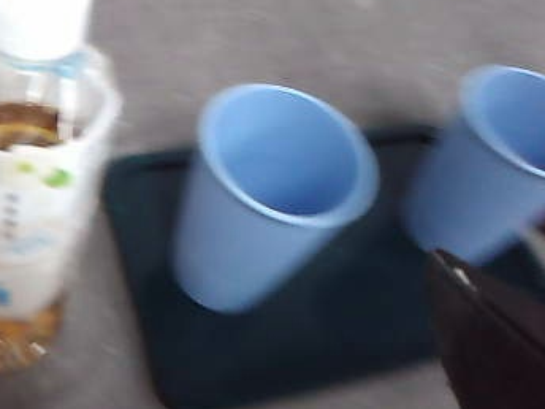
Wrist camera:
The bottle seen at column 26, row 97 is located 12cm from the end effector's fingertips.
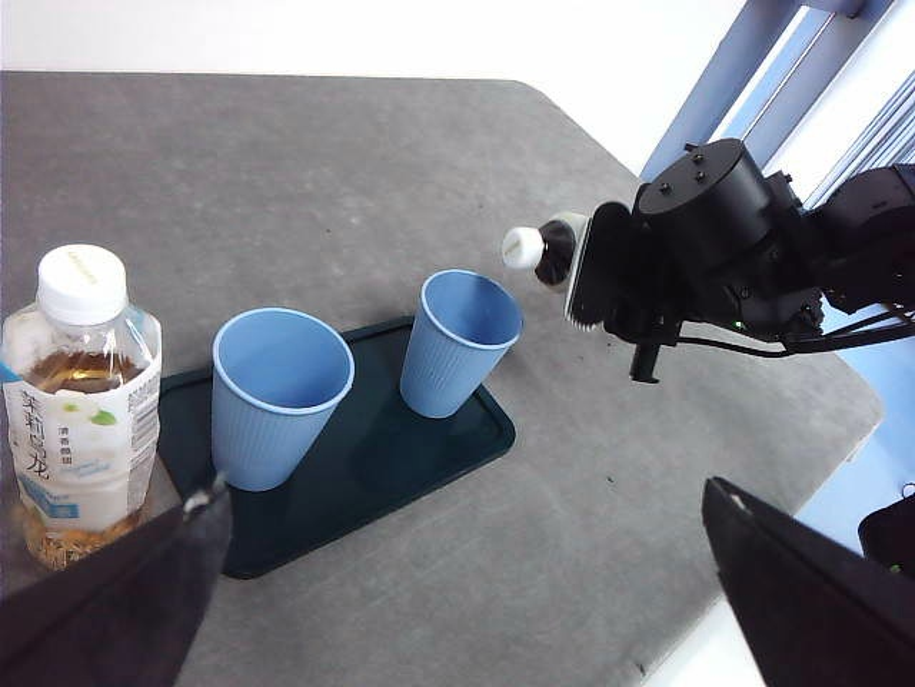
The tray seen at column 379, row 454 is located 39cm from the end effector's fingertips.
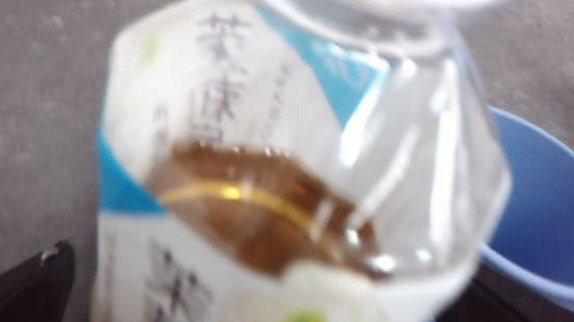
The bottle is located 4cm from the end effector's fingertips.
